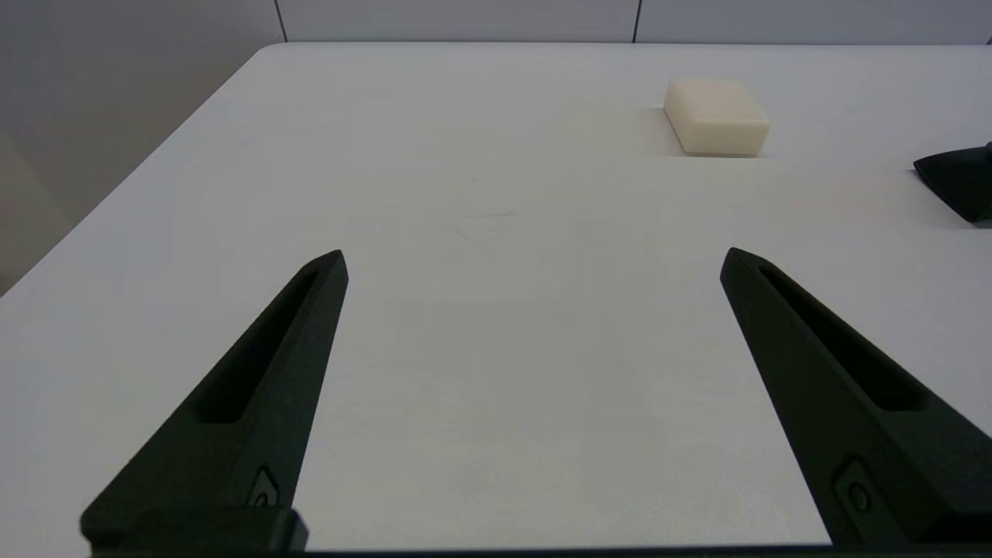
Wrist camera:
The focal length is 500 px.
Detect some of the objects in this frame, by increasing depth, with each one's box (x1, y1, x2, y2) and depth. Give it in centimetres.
- black plastic part: [81, 251, 348, 553], 6.7 cm
- black plastic part: [721, 248, 992, 545], 7.1 cm
- cream rectangular block: [664, 79, 770, 156], 37.1 cm

